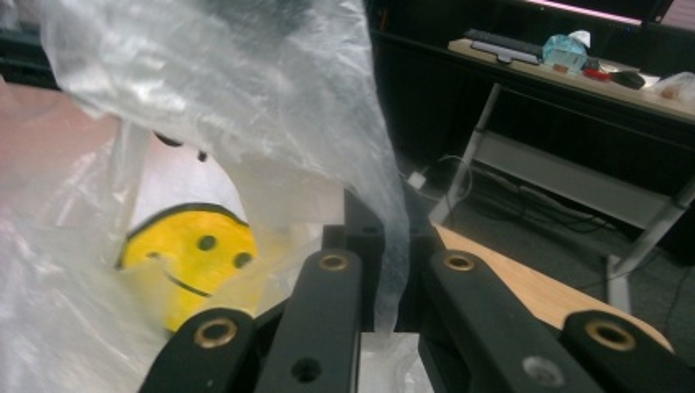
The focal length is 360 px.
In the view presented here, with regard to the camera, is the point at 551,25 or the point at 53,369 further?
the point at 551,25

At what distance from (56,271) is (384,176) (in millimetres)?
305

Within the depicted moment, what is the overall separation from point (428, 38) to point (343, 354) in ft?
6.171

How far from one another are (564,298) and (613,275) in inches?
55.37

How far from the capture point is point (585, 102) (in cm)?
85.9

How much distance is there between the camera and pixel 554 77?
0.915m

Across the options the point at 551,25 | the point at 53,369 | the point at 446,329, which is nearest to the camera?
the point at 446,329

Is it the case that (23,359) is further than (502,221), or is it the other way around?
(502,221)

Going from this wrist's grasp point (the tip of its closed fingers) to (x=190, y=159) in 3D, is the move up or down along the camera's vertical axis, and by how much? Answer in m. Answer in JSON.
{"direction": "up", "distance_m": 0.051}

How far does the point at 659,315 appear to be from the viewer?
1345mm

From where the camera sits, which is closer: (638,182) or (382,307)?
(382,307)

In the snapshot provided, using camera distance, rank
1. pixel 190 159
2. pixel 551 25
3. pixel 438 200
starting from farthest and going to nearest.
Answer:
pixel 438 200 → pixel 551 25 → pixel 190 159

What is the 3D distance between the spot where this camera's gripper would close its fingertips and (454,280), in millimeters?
48

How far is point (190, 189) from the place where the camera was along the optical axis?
0.397 meters

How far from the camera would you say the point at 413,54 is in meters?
0.984

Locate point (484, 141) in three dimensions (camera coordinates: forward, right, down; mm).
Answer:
(1540, 595, -236)

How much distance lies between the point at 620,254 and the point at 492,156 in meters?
0.752

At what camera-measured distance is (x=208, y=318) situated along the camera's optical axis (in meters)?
0.060

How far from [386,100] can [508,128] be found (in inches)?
26.59

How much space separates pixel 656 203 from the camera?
1.317 meters

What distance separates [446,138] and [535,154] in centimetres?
38.4

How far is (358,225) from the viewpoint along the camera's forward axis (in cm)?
8.7

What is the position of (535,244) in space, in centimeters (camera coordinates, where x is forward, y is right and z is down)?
(158.1, 83.9, 21.7)

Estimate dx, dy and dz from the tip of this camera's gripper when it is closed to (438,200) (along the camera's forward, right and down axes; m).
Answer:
(1.562, 0.421, 0.014)

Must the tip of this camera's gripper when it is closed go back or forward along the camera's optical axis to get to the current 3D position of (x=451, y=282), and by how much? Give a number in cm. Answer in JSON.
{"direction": "back", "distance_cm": 4.5}

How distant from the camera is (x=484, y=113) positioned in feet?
4.778

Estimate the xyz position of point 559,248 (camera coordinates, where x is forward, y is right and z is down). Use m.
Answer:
(1.593, 0.957, 0.234)
